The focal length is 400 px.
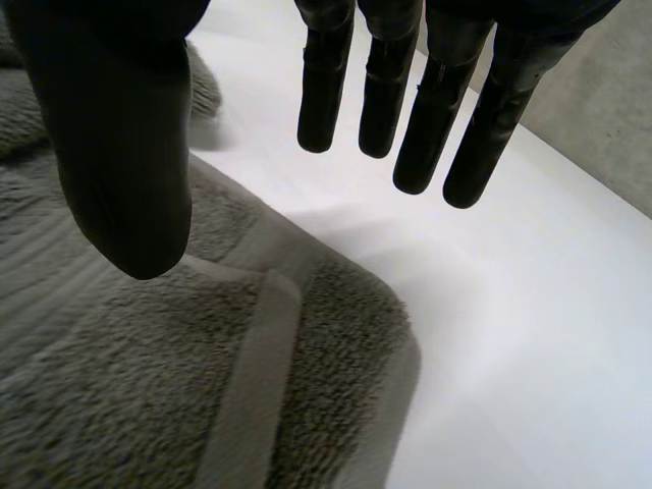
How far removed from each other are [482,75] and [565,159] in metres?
0.205

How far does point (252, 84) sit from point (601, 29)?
0.490 meters

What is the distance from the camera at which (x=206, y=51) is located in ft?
1.625

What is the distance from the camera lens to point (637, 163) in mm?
549

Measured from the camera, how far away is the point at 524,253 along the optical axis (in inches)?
16.18

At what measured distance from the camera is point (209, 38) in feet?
1.701

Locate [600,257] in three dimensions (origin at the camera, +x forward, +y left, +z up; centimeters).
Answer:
(44.9, -31.4, -1.8)

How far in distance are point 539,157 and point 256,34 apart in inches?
17.31

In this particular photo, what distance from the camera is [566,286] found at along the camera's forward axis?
399mm

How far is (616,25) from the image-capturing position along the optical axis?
0.541m

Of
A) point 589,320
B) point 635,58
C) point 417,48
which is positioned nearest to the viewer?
point 589,320

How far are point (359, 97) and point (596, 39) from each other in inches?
13.77

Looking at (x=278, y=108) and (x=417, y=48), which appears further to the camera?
(x=417, y=48)

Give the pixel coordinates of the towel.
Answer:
(123, 387)

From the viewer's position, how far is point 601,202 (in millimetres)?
537

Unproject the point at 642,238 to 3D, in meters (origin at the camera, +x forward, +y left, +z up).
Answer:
(0.501, -0.403, 0.003)

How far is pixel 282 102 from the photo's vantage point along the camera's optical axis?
1.559 feet
